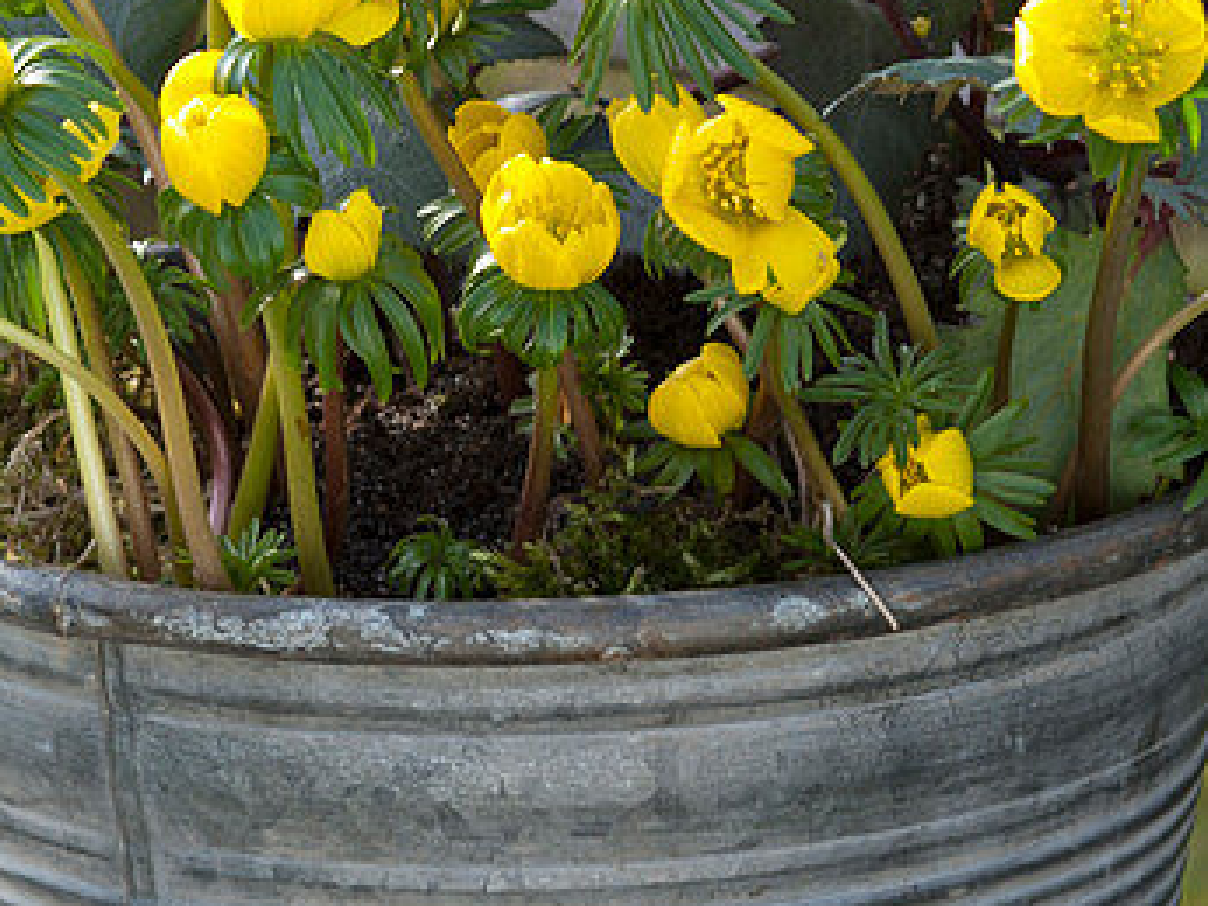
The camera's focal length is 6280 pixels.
Q1. What's the range from the camera to the pot rim? Tell me briefly.
A1. Roughly 1.115m from the viewpoint.

Q2. How far away from the viewer does the spot at 922,470 sit? Tell me briefly.
A2. It's roughly 1.139m from the lens.

Q3. What distance separates the green stem at pixel 166,400 from the camera? Tell me briefly.
A3. About 1.155m from the camera.

Q4. I need the actual distance from the spot at 922,470 to the pot rim at pixel 516,617, not the on-screen one. Tell me briefly.
A4. Straight line: 0.081m.

Q5. If I'm looking through this camera, how far away is the spot at 439,767? Tell me briefly.
A5. Somewhere near 1.123m.

